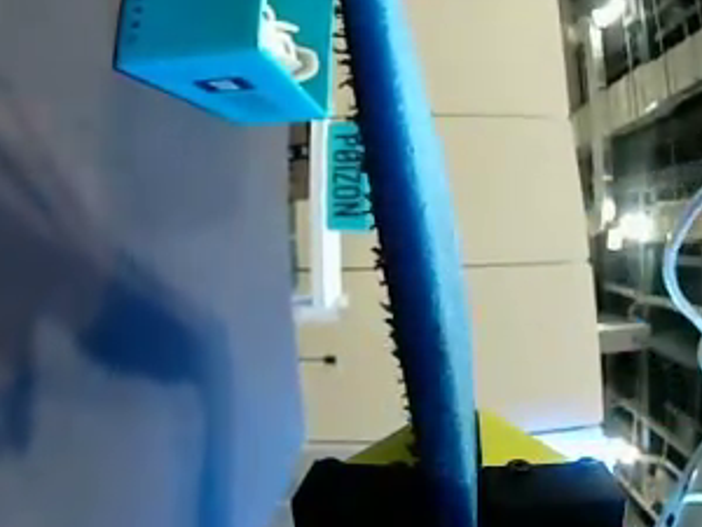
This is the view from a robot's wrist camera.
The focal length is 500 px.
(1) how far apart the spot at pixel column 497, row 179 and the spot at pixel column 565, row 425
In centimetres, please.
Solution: approx. 124.0 cm
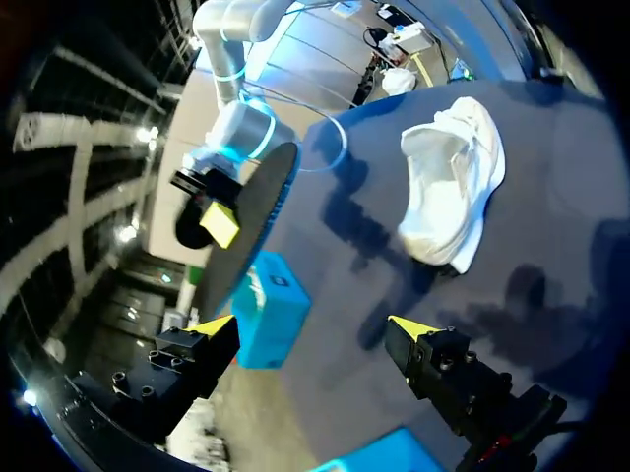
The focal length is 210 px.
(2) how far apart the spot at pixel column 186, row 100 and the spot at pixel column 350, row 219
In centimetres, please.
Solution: approx. 218.5 cm
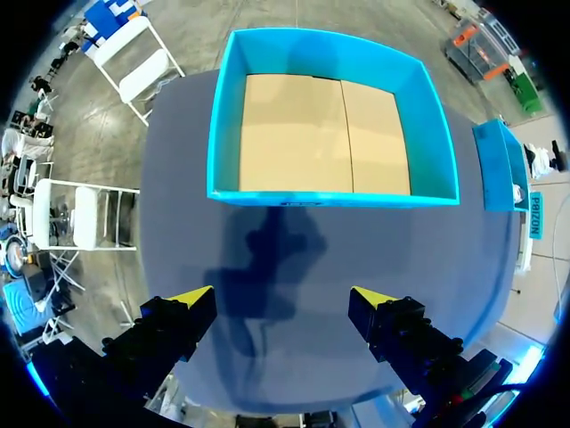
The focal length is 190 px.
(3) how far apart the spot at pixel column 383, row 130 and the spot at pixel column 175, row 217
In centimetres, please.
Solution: approx. 47.1 cm
